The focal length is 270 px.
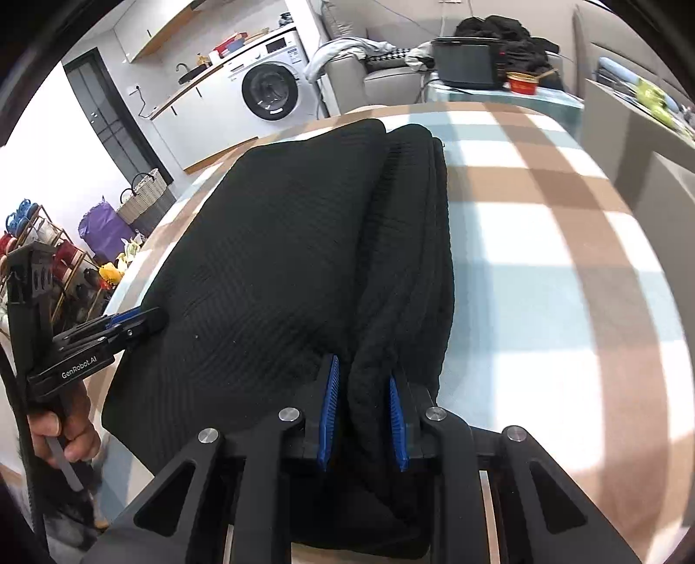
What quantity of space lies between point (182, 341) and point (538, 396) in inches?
9.13

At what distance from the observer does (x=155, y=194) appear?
1.17 metres

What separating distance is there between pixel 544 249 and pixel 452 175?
0.12 metres

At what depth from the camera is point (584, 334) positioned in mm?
112

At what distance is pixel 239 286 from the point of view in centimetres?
17.3

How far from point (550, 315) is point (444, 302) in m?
0.07

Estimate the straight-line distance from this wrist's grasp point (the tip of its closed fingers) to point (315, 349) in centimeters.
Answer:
2.7

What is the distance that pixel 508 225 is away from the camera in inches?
6.90

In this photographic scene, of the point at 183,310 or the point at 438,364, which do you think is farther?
the point at 183,310

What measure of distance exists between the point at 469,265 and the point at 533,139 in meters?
0.24

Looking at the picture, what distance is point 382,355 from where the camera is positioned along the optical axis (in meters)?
0.11

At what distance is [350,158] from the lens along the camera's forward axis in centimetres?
19.6

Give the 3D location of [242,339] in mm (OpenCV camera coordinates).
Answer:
(-71, 24, 149)

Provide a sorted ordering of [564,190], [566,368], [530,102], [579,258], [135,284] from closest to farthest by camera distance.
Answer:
[566,368], [579,258], [564,190], [135,284], [530,102]

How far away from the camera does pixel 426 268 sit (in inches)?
5.31

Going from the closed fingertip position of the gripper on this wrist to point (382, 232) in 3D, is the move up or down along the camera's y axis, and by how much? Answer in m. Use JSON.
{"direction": "up", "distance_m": 0.077}

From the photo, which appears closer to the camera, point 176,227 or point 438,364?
point 438,364

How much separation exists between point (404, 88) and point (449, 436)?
1.84 m

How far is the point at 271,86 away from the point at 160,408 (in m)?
2.40

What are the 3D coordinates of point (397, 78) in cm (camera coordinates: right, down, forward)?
(23.4, -137.5, 122.7)

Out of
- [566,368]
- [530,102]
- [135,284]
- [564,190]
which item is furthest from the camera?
[530,102]

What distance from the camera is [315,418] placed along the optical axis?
7.4cm

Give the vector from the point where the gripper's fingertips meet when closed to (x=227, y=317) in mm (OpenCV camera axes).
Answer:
(-88, -24, 31)

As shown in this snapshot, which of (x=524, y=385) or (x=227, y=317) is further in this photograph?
(x=227, y=317)

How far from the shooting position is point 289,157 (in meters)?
0.24

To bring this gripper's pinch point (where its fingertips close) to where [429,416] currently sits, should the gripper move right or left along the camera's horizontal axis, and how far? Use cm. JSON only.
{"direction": "right", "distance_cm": 2.0}

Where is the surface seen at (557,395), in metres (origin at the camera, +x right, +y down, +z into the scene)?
(0.102, 0.050, 0.103)
